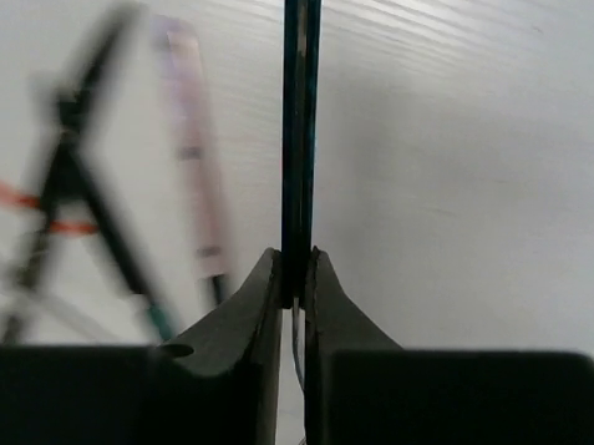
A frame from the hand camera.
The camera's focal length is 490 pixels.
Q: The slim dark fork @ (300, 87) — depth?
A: Estimated at 4 in.
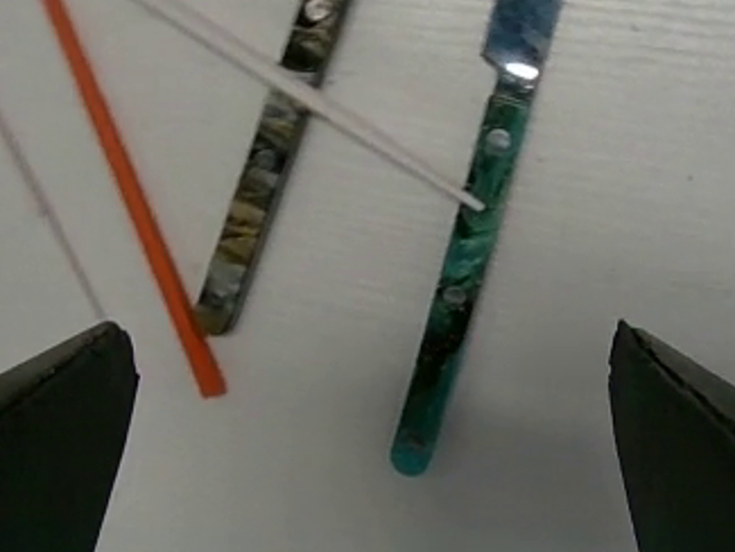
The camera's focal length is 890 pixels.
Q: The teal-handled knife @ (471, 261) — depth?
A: Estimated at 10 in.
